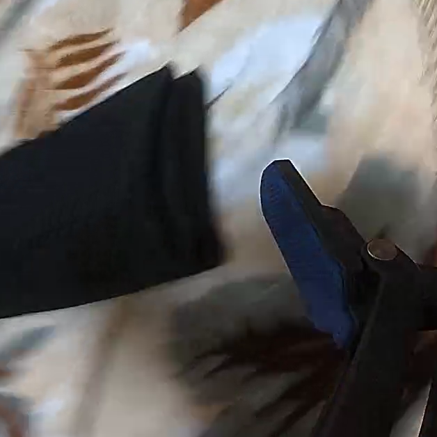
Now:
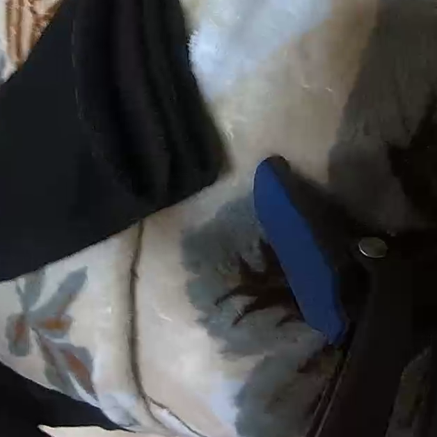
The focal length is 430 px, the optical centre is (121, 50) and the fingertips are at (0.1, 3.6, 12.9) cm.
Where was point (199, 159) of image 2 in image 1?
[212, 243]
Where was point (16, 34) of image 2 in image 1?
[22, 112]
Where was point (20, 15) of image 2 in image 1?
[32, 96]
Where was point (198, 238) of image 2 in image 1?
[186, 309]
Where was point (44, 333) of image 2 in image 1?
out of view
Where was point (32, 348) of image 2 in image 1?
out of view
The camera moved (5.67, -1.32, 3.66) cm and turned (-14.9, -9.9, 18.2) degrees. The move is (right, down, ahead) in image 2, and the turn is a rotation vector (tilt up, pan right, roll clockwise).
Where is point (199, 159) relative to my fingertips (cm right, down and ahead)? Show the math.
Same point in image 1: (212, 243)
Lens distortion: too large to triangulate
Estimated depth ≈ 13.2 cm
Right of the camera ≈ 2.5 cm
Down from the camera ≈ 3.5 cm
From the fingertips = (right, down, depth) − fingertips = (2.5, 3.5, 13.2) − (0.1, 3.6, 12.9) = (2.4, -0.1, 0.3) cm
If I closed now, would that point be between the fingertips? maybe
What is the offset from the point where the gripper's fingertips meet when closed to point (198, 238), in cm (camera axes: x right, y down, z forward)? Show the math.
Same point in image 1: (186, 309)
Lens distortion: too large to triangulate
Estimated depth ≈ 13.4 cm
Right of the camera ≈ 2.6 cm
Down from the camera ≈ 6.3 cm
From the fingertips = (right, down, depth) − fingertips = (2.6, 6.3, 13.4) − (0.1, 3.6, 12.9) = (2.5, 2.7, 0.5) cm
If I closed now, would that point be between the fingertips? no
